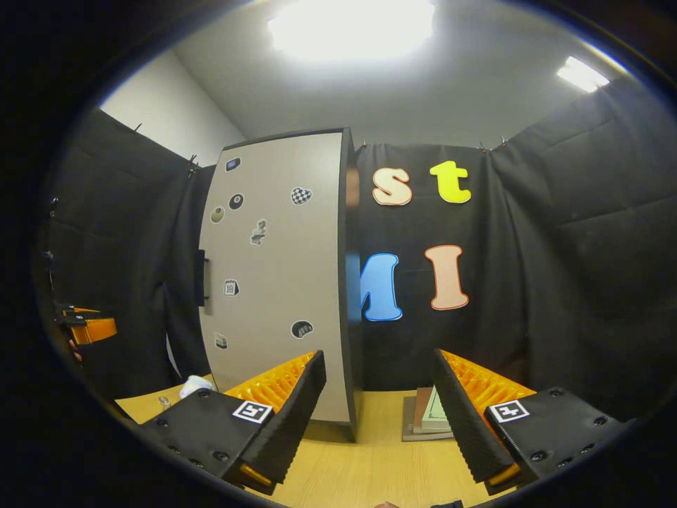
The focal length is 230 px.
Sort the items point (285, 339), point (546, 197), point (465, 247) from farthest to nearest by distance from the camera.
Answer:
point (465, 247)
point (546, 197)
point (285, 339)

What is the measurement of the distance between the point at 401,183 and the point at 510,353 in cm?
105.8

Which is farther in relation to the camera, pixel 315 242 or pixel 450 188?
pixel 450 188

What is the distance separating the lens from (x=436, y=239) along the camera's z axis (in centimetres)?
93.3

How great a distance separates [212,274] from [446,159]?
121.4 cm

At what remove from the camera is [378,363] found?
89.6 cm

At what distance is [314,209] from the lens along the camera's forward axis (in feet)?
1.588

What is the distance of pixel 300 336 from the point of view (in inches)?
16.47

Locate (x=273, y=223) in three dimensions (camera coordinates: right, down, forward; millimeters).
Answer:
(-148, -78, 494)

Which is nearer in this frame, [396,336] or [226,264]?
[226,264]

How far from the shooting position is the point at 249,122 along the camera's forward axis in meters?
1.953

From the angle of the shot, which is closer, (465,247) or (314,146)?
(314,146)

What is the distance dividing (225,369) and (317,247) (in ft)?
1.373

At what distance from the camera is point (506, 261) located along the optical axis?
0.763 metres

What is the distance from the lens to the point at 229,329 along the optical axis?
0.462 m

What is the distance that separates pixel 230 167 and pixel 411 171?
878 millimetres

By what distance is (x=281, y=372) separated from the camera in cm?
11.0

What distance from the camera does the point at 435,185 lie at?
39.53 inches

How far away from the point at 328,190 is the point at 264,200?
0.160 metres

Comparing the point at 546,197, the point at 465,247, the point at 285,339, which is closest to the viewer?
the point at 285,339

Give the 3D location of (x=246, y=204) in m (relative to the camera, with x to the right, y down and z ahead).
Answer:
(-0.235, -0.140, 0.523)

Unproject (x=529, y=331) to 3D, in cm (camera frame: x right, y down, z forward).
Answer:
(73.7, 35.3, 60.3)

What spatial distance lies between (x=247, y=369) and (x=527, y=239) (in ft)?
3.528
